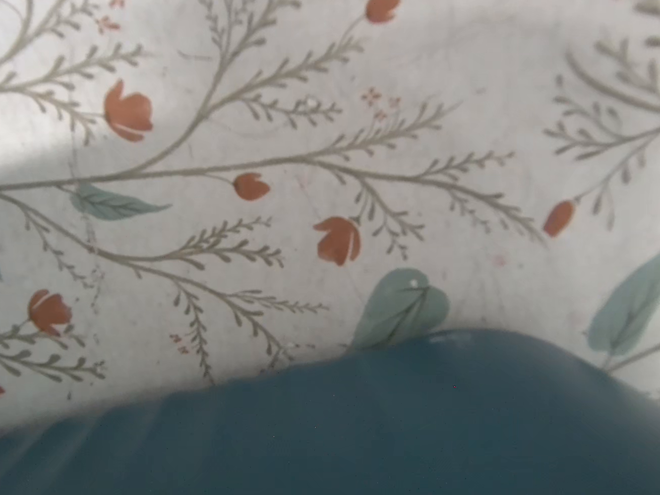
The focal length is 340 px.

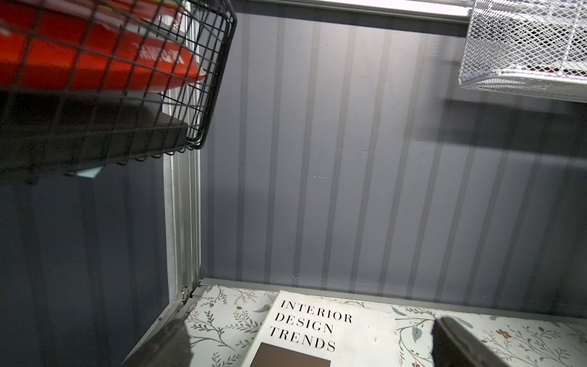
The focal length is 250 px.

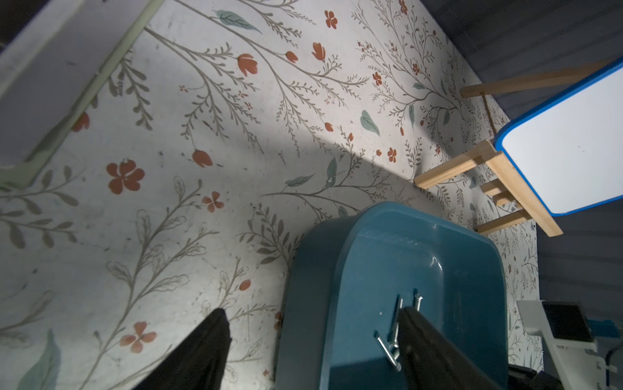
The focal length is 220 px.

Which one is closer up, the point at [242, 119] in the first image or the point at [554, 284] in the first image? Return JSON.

{"value": "point at [242, 119] in the first image"}

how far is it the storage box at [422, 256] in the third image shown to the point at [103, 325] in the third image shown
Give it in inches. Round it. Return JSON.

{"value_in": 11}

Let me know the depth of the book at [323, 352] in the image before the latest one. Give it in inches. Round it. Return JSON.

{"value_in": 11}

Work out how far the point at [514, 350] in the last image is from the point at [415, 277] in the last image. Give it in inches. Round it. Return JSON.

{"value_in": 14}

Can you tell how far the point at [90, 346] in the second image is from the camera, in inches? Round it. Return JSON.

{"value_in": 12}

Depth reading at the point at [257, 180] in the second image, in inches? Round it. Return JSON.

{"value_in": 18}

